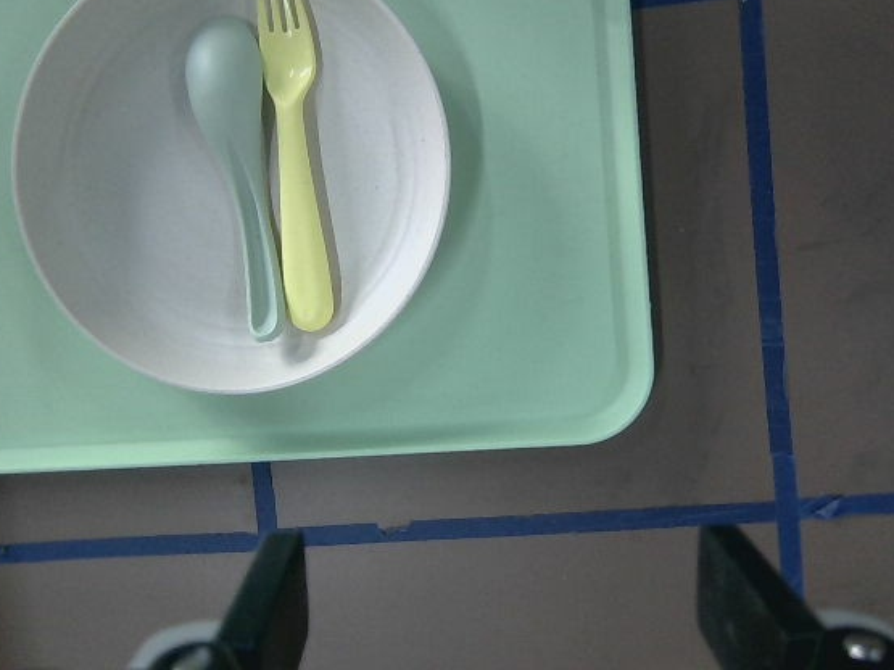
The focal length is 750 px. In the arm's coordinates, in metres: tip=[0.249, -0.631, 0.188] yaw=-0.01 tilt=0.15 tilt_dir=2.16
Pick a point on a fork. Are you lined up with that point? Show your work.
Fork: at (287, 50)
Spot straight below the gripper: (509, 418)
Error right in the picture ≈ -0.096 m
Error up in the picture ≈ 0.170 m
Picture right, in the arm's axes = (cos(yaw), sin(yaw)) = (cos(-0.01), sin(-0.01)) = (1.000, -0.010)
Picture up, in the arm's axes = (-sin(yaw), cos(yaw)) = (0.010, 1.000)
Move = error right × picture right + error up × picture up = -0.096 × (1.000, -0.010) + 0.170 × (0.010, 1.000) = (-0.094, 0.171) m
New position = tip + move = (0.249, -0.631) + (-0.094, 0.171) = (0.155, -0.460) m
Distance to move = √((-0.094)² + 0.171²) = 0.195 m
Lined up (within 0.02 m)? 0.195 ≥ 0.02, so no
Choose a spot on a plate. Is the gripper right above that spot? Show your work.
Plate: at (123, 195)
Spot straight below the gripper: (509, 418)
Error right in the picture ≈ -0.180 m
Error up in the picture ≈ 0.109 m
Picture right, in the arm's axes = (cos(yaw), sin(yaw)) = (cos(-0.01), sin(-0.01)) = (1.000, -0.010)
Picture up, in the arm's axes = (-sin(yaw), cos(yaw)) = (0.010, 1.000)
Move = error right × picture right + error up × picture up = -0.180 × (1.000, -0.010) + 0.109 × (0.010, 1.000) = (-0.179, 0.111) m
New position = tip + move = (0.249, -0.631) + (-0.179, 0.111) = (0.070, -0.520) m
Distance to move = √((-0.179)² + 0.111²) = 0.211 m
Lined up (within 0.02 m)? 0.211 ≥ 0.02, so no
